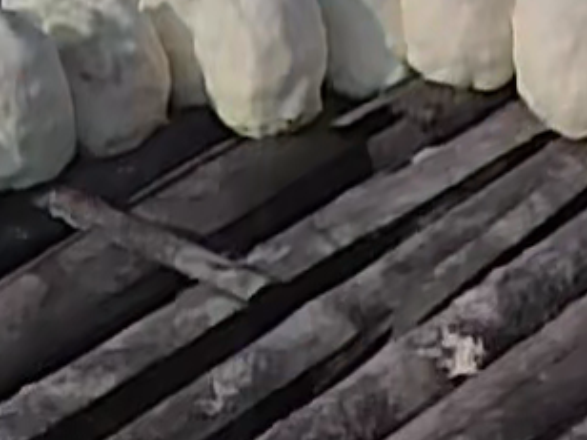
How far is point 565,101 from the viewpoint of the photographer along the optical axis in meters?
0.789

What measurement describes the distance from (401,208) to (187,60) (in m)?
0.184

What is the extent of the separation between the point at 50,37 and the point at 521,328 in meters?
0.323

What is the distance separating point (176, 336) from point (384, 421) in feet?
0.383

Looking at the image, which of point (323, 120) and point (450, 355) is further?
point (323, 120)

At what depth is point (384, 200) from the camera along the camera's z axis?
0.793 metres

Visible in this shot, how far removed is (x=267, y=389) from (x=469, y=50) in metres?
0.256

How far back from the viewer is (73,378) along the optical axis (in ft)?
2.235

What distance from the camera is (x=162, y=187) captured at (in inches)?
31.94

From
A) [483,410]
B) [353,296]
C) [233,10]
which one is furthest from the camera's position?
[233,10]

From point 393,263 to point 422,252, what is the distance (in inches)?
0.69

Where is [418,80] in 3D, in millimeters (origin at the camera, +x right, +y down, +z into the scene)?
(76, -85, 856)

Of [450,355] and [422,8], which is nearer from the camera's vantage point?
[450,355]

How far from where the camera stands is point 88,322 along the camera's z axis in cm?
75.7

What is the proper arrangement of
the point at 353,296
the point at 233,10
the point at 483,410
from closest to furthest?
the point at 483,410
the point at 353,296
the point at 233,10

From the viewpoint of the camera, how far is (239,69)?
822mm

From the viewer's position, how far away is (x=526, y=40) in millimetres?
778

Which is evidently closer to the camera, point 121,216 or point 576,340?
point 576,340

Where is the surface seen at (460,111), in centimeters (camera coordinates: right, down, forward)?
(10.1, -6.6, 85.0)

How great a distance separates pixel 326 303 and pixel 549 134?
0.193 meters

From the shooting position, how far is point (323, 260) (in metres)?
0.754

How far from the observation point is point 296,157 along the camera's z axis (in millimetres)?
838

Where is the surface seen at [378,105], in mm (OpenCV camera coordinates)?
(52, -70, 851)
